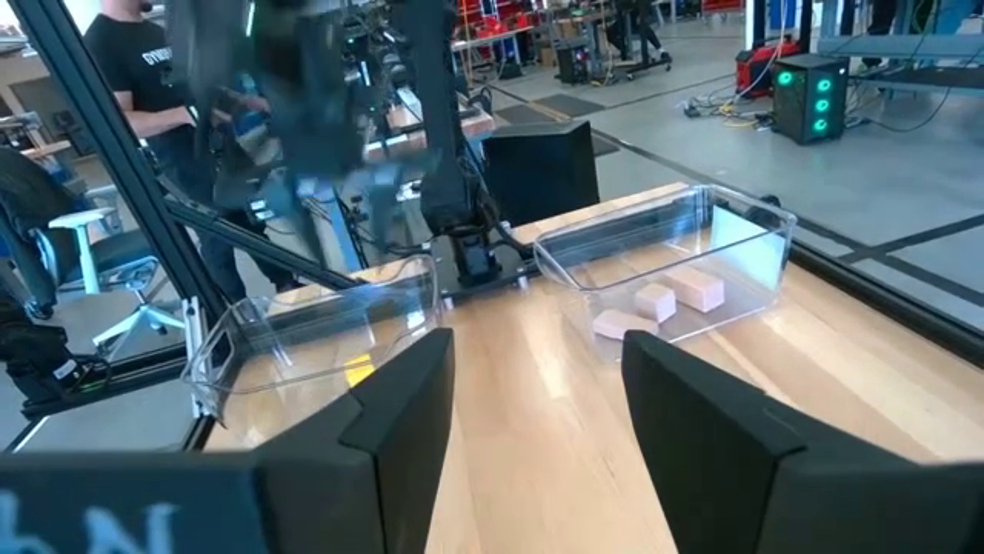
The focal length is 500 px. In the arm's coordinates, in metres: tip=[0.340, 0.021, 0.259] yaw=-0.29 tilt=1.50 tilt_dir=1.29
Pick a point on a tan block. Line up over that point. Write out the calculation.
Tan block: at (612, 331)
Spot straight below the gripper: below the picture
Offset right in the picture ≈ 0.066 m
Offset up in the picture ≈ 0.365 m
Picture right, in the arm's axes = (cos(yaw), sin(yaw)) = (cos(-0.29), sin(-0.29)) = (0.958, -0.286)
Picture up, in the arm's axes = (-sin(yaw), cos(yaw)) = (0.286, 0.958)
Move = offset right × picture right + offset up × picture up = 0.066 × (0.958, -0.286) + 0.365 × (0.286, 0.958) = (0.168, 0.331) m
New position = tip + move = (0.340, 0.021) + (0.168, 0.331) = (0.508, 0.352) m
Length of the move = √(0.168² + 0.331²) = 0.371 m
Lined up before moving (within 0.02 m)? 0.371 ≥ 0.02, so no
